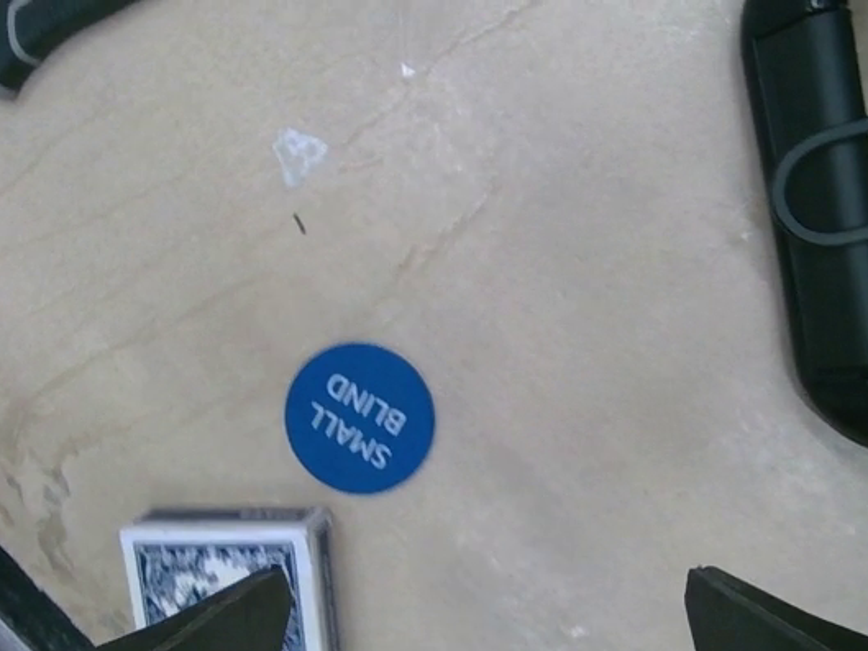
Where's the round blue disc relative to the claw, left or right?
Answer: left
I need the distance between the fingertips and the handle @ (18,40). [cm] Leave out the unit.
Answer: 21.7
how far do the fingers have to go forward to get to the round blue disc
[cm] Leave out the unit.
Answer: 8.3
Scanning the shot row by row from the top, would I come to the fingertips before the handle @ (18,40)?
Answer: no
